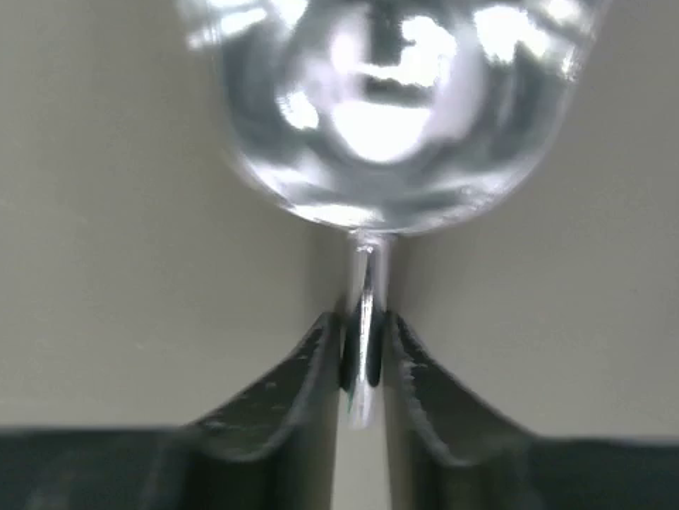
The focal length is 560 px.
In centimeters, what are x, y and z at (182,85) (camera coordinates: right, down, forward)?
(-3.5, -3.8, 12.6)

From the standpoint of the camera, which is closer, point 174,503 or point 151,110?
point 174,503

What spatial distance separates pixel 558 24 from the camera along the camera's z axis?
0.383 feet

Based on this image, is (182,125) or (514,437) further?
(182,125)

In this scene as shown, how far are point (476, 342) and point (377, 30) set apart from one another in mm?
93

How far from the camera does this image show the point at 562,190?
14.2cm

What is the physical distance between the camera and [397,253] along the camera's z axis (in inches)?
5.77

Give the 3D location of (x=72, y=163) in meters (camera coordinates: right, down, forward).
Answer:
(-0.062, -0.021, 0.132)

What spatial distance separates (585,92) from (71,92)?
0.120 meters

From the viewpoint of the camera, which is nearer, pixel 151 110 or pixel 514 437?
pixel 514 437

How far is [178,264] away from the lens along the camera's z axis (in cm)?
14.4

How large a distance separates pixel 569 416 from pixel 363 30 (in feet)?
0.446

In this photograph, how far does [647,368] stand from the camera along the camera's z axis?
0.168 metres

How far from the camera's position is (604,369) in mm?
167

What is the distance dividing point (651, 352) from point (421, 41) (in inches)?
4.83

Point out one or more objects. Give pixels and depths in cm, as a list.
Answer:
- metal spoon [383,117]: 11.4 cm

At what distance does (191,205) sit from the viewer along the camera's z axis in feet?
0.453

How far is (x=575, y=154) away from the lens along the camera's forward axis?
0.138 metres
